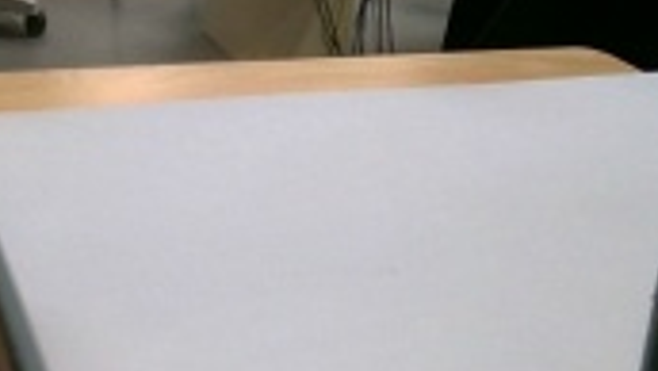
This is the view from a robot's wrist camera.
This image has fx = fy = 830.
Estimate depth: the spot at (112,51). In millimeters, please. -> Roughly 2097 millimeters from the viewpoint.
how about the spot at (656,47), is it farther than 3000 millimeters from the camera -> No.
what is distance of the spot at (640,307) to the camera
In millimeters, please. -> 398 millimeters or so.
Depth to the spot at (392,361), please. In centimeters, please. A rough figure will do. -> Somewhere near 32 centimeters.
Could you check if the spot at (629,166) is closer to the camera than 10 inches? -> No.
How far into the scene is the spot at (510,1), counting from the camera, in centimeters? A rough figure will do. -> That's 158 centimeters.
